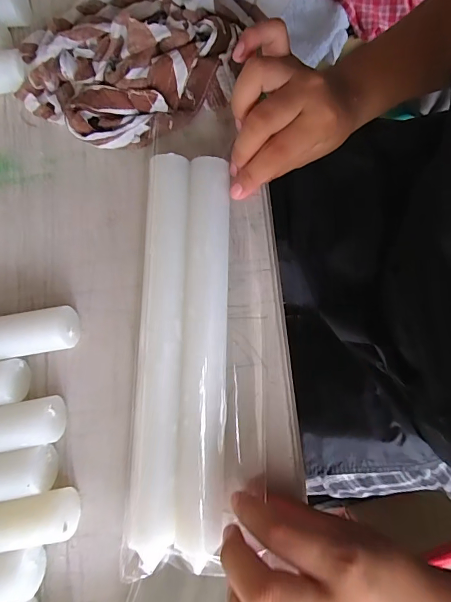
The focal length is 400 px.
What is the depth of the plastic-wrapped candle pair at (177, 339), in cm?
26.8
